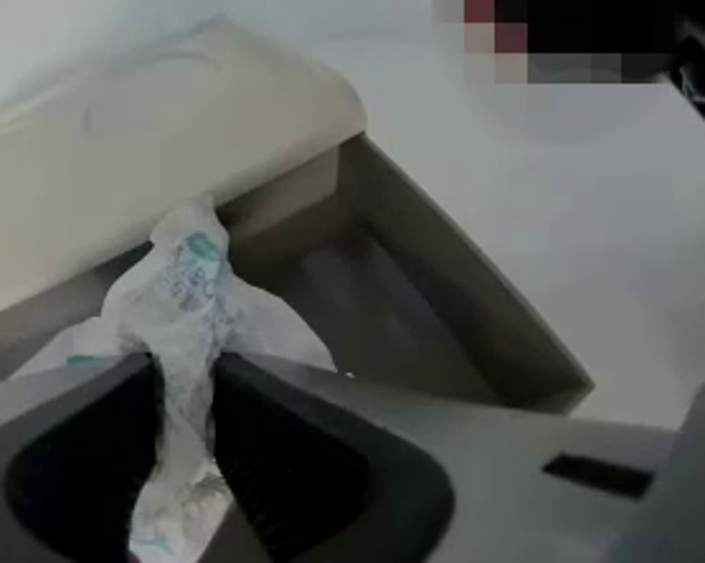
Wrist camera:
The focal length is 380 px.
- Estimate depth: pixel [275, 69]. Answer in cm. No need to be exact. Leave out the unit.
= 16
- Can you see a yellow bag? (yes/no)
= no
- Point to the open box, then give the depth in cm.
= [470, 310], 17cm
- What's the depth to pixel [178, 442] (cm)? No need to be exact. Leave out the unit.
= 11
